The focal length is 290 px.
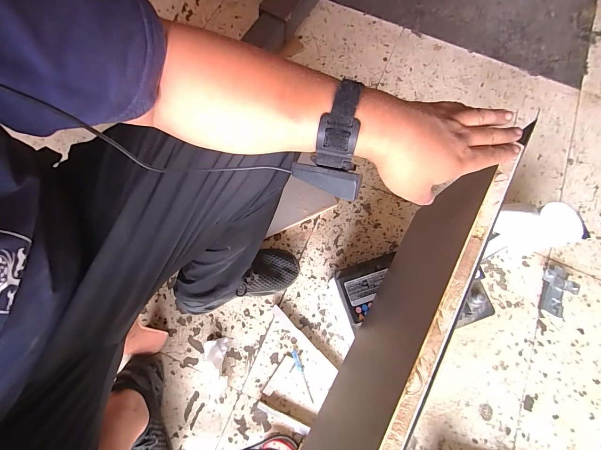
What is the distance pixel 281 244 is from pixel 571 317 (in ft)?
2.379

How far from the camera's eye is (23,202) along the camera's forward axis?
22.4cm

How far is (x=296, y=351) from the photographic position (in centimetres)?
66.6

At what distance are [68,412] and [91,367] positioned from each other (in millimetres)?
50

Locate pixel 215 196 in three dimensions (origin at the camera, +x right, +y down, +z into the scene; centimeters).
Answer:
(-10.1, -3.4, 34.4)

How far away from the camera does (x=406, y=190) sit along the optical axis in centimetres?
29.2

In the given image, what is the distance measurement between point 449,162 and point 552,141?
0.815m

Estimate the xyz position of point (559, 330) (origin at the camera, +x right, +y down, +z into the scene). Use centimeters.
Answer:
(61.4, 25.1, 68.6)

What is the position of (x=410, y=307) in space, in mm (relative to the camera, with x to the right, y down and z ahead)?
(195, 145, 510)

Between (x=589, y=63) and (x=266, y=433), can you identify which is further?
(x=589, y=63)

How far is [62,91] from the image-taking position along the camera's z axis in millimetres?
199

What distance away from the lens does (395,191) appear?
299mm

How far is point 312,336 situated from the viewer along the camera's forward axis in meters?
0.677

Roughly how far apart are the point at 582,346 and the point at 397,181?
2.495 feet

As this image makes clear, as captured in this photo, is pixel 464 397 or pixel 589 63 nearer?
pixel 464 397

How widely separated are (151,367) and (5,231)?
52.3 centimetres

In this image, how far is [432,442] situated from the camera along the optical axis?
0.620 metres

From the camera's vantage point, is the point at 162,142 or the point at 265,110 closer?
the point at 265,110

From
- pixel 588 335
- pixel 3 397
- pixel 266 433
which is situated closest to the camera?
pixel 3 397

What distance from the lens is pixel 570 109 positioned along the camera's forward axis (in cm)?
85.5

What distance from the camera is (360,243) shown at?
744 mm

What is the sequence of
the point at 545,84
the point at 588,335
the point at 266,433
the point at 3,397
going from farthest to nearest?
the point at 545,84 → the point at 588,335 → the point at 266,433 → the point at 3,397

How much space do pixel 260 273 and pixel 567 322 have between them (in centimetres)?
74.5
